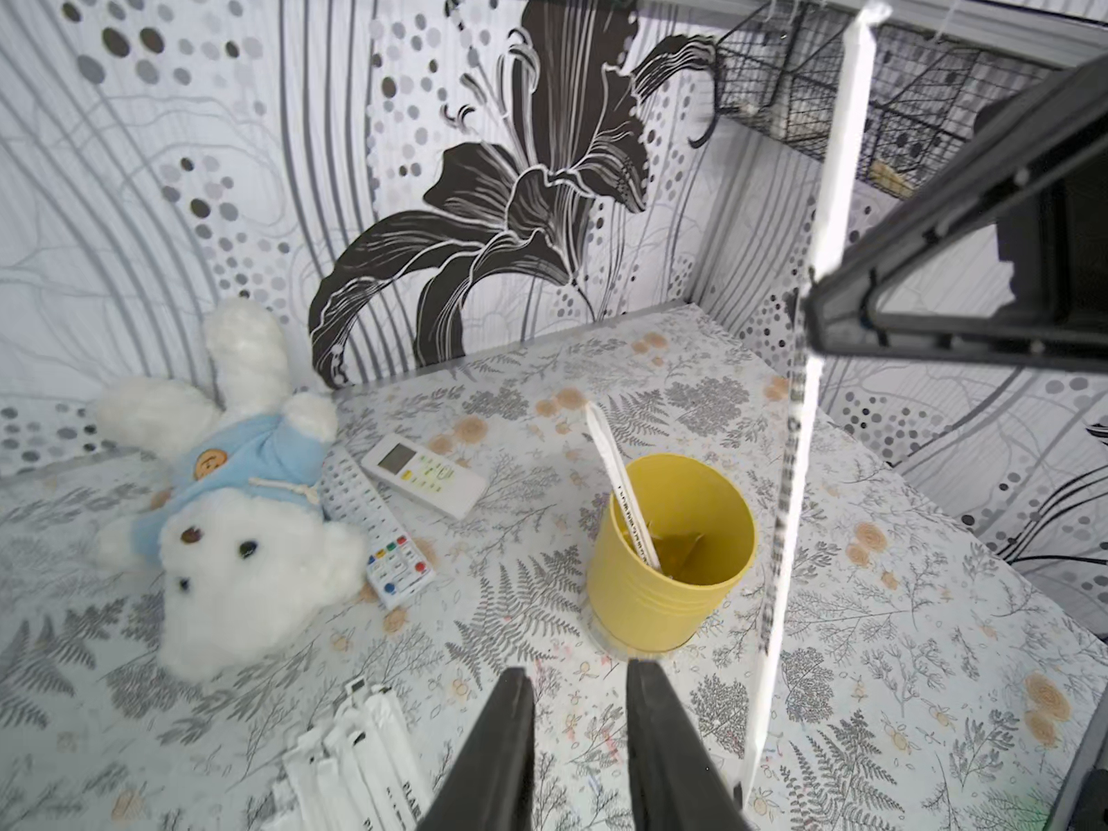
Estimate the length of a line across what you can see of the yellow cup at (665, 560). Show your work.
Physical size ≈ 15.7 cm
Edges: (622, 646), (712, 469)
Apparent size = √((712 − 622)² + (646 − 469)²) = 199 px
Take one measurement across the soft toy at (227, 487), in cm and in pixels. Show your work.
Physical size ≈ 21.5 cm
Edges: (104, 565), (336, 420)
Apparent size = √((336 − 104)² + (565 − 420)²) = 274 px
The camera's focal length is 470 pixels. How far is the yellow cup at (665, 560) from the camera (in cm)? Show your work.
Distance from the camera = focal length × physical size / apparent size = 470 × 15.7 / 199 = 37.1 cm
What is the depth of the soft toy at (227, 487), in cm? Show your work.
Distance from the camera = focal length × physical size / apparent size = 470 × 21.5 / 274 = 36.9 cm
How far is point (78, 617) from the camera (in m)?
0.375
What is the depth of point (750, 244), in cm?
80.9
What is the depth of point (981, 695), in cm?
46.7
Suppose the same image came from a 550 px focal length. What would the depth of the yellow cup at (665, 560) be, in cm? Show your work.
Distance from the camera = focal length × physical size / apparent size = 550 × 15.7 / 199 = 43.4 cm
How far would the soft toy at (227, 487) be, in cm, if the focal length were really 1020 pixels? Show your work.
Distance from the camera = focal length × physical size / apparent size = 1020 × 21.5 / 274 = 80.0 cm
